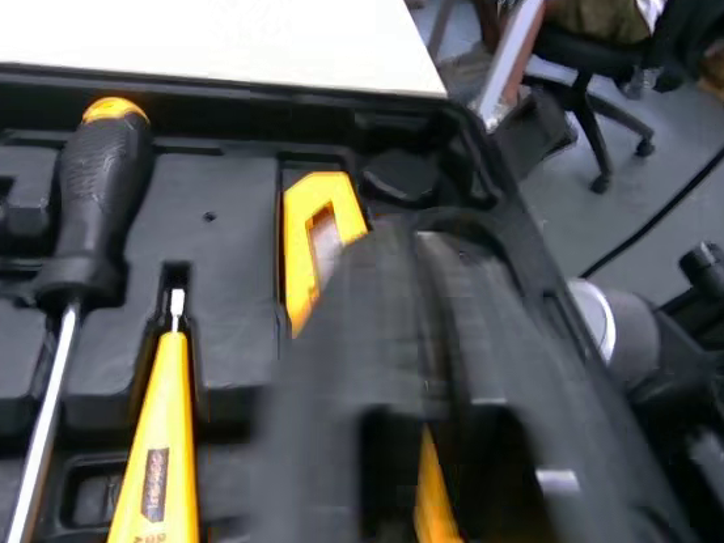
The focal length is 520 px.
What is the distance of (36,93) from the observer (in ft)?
0.60

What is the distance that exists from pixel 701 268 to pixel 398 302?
1.519ft

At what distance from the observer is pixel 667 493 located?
88 millimetres

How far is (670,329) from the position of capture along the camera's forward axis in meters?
0.32

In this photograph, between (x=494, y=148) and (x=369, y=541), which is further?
(x=494, y=148)

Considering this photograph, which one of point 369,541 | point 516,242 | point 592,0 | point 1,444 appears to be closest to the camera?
point 369,541

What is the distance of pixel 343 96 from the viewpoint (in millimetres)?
203

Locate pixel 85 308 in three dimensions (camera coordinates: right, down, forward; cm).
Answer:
(-7.6, 1.0, 14.2)

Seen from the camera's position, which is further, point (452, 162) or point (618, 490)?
point (452, 162)

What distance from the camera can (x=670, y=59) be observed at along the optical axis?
1215 millimetres

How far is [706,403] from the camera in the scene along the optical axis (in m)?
0.23

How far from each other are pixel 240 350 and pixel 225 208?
2.25 inches

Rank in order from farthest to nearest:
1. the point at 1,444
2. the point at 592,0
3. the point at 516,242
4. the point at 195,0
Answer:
the point at 592,0 > the point at 195,0 > the point at 516,242 > the point at 1,444

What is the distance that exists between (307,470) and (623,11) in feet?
4.58

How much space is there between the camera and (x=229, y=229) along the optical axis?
0.547 ft

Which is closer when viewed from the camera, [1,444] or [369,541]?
[369,541]

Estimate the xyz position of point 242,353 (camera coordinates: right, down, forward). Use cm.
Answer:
(-3.1, 2.1, 13.5)

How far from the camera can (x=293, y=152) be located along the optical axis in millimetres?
203

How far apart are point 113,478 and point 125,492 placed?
1.3 centimetres

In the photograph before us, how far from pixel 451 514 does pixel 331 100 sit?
0.537ft

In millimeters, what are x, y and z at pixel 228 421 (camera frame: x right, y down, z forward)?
(-33, 38, 129)

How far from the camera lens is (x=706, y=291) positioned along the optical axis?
1.382 feet
